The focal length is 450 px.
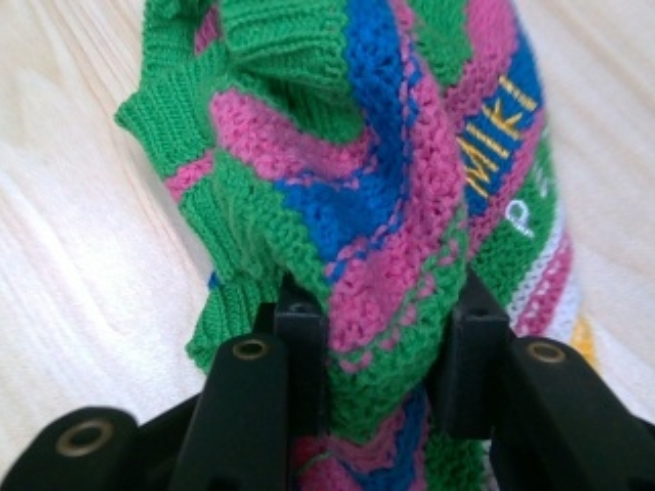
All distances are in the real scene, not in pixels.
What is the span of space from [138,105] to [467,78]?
0.267ft

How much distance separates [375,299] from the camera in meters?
0.077

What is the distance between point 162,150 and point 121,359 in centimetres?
6.4

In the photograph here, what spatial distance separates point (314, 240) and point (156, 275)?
0.251 ft

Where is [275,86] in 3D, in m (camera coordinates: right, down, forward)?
(-0.011, -0.033, 0.093)

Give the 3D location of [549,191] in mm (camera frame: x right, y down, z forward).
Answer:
(54, -13, 108)

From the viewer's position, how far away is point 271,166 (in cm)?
8.4

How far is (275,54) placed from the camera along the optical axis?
85 mm

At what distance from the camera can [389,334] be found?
0.076 m

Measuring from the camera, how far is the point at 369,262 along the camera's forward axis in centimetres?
7.9

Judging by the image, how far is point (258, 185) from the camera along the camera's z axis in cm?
8.4

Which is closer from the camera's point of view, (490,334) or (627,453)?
(627,453)

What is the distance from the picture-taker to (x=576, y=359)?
2.71 inches

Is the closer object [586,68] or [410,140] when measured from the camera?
[410,140]

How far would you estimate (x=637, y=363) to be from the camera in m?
0.124

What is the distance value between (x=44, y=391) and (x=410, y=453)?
0.110m

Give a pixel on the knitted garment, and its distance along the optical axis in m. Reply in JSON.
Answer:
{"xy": [375, 174], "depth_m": 0.086}

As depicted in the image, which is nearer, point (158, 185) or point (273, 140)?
point (273, 140)
